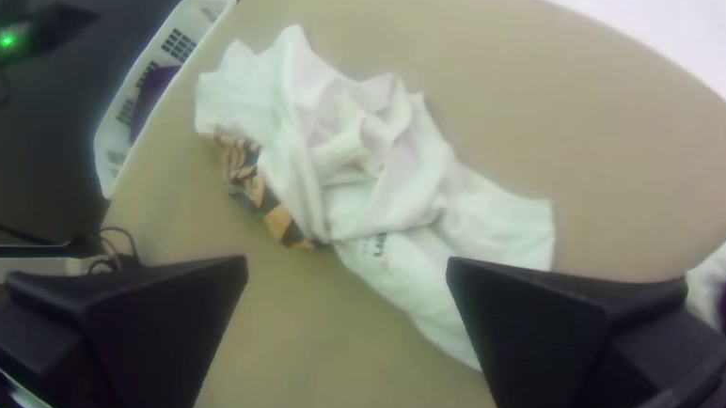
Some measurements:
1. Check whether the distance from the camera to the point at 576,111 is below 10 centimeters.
No
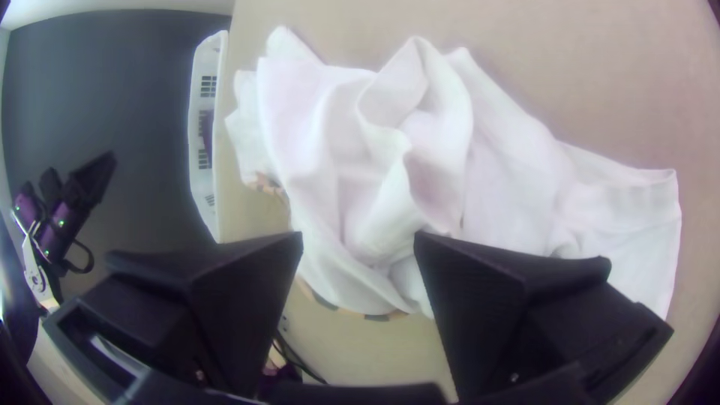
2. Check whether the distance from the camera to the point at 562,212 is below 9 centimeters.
No
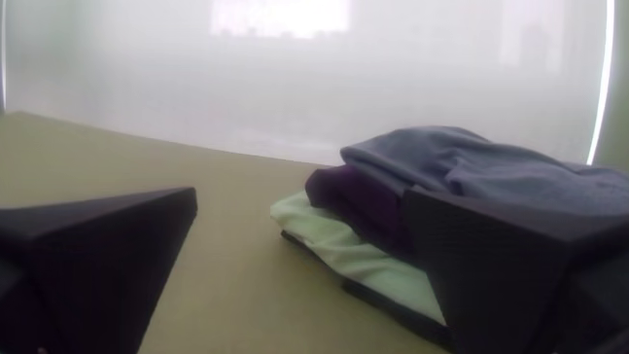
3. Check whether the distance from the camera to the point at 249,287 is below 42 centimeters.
Yes
